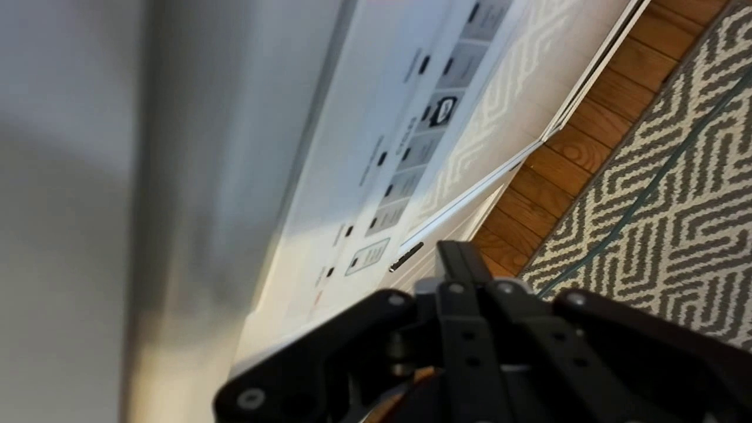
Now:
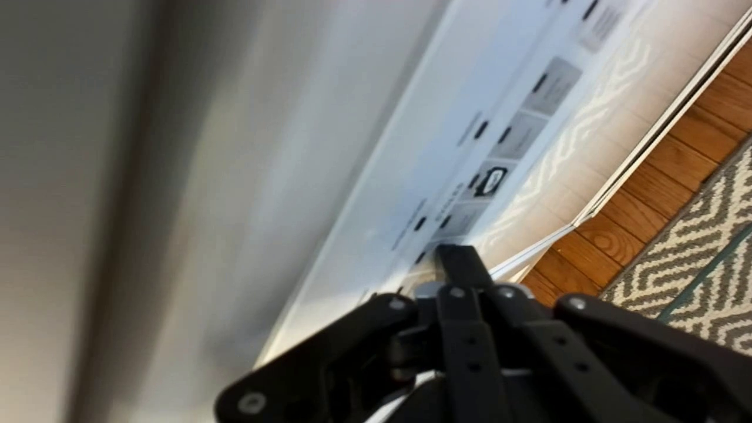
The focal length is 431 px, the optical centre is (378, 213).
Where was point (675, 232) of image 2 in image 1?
[640, 134]
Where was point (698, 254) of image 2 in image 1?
[661, 152]
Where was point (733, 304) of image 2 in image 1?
[694, 196]
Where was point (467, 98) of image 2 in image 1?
[406, 37]
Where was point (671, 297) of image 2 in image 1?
[637, 197]
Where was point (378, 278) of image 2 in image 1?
[352, 212]
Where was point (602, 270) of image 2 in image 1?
[573, 180]
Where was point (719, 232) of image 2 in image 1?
[680, 129]
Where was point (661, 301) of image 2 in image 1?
[630, 202]
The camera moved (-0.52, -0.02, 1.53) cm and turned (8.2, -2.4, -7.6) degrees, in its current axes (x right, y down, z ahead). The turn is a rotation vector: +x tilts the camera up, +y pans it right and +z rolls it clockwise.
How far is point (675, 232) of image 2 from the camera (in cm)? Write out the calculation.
Same point in image 1: (640, 134)
Lens distortion: small
Corrected for the turn = (640, 134) rotated by (-8.2, 2.4, 7.6) degrees = (667, 232)
Disparity in x = 667 - 675 = -8 px, too small to triangulate
Estimated depth ~ 72.2 cm
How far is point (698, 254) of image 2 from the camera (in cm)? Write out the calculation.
Same point in image 1: (661, 152)
Lens distortion: small
Corrected for the turn = (661, 152) rotated by (-8.2, 2.4, 7.6) degrees = (688, 253)
Disparity in x = 688 - 698 = -10 px
Pixels from centre = 688 - 378 = 310 px
Depth = (focal length * move right - pixels from centre * move ahead) / disparity = (431 * (-0.52) - 310 * 1.53) / (-10) = (-224.12 - 474.3) / (-10) = -698.42 / (-10) = 69.8 cm
